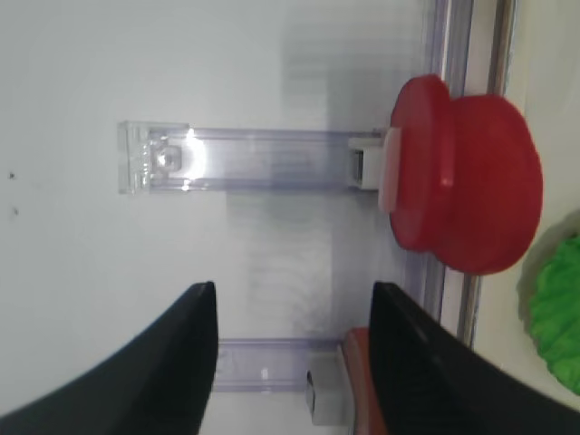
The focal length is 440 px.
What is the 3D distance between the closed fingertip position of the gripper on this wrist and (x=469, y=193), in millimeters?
109

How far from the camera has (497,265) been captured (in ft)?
0.634

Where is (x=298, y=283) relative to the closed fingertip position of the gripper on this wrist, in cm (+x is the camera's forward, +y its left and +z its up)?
(14.6, -0.3, -2.3)

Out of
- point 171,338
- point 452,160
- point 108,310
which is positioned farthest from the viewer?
point 108,310

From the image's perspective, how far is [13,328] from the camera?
10.43 inches

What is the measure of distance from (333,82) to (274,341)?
0.518 ft

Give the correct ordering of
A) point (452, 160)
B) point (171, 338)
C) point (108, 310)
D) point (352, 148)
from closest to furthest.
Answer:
point (171, 338), point (452, 160), point (352, 148), point (108, 310)

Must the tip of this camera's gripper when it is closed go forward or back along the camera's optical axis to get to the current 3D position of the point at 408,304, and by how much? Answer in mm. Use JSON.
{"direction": "back", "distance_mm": 18}

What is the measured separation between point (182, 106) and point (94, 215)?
8.0 centimetres

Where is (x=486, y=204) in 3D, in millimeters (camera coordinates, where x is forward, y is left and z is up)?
(190, -83, -3)

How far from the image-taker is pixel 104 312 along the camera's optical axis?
265mm

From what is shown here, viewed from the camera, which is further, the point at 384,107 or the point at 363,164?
the point at 384,107

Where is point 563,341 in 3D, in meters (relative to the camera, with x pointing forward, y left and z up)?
(0.258, -0.157, -0.083)

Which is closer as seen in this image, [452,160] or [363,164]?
[452,160]

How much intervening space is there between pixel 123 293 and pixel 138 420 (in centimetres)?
21.6

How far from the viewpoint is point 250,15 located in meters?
0.238

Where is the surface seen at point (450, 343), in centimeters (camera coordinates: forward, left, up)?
(8.6, -3.1, -2.8)

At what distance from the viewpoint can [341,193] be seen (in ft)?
0.843

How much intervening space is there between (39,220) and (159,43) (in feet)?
0.396

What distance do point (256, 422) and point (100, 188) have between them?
173mm

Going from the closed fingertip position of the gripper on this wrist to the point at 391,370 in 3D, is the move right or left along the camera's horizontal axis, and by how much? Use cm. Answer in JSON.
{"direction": "right", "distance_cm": 2.1}

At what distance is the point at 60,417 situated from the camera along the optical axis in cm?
6.1

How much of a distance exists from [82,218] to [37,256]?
34 mm

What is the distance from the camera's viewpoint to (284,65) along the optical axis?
24.3 cm

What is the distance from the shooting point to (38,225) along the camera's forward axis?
25.4 cm

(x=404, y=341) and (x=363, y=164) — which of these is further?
(x=363, y=164)

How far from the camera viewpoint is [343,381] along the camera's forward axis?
0.236 metres
